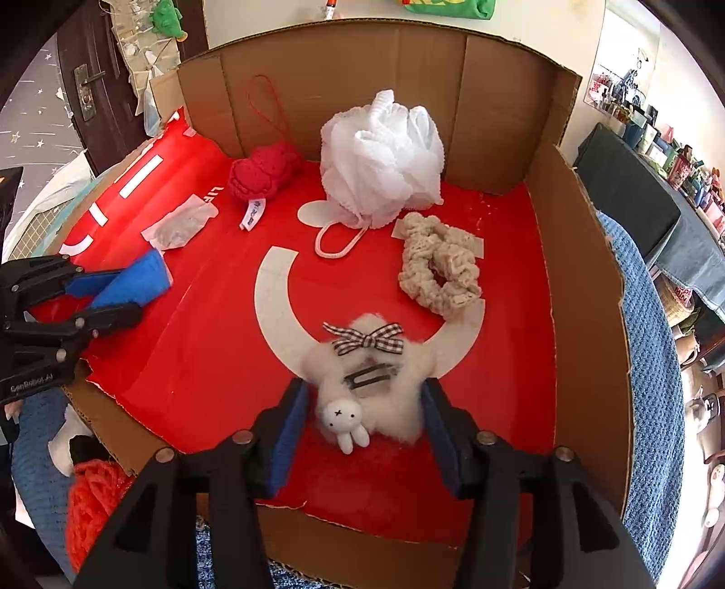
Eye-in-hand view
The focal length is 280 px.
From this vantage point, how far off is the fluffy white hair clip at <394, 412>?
about 109 mm
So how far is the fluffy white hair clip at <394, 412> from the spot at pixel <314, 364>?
about 41 mm
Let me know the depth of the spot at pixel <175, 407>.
about 115 mm
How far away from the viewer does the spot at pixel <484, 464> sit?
about 67 mm
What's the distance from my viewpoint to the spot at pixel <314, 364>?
about 122 mm
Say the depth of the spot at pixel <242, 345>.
about 137 mm
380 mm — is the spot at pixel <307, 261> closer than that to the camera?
yep
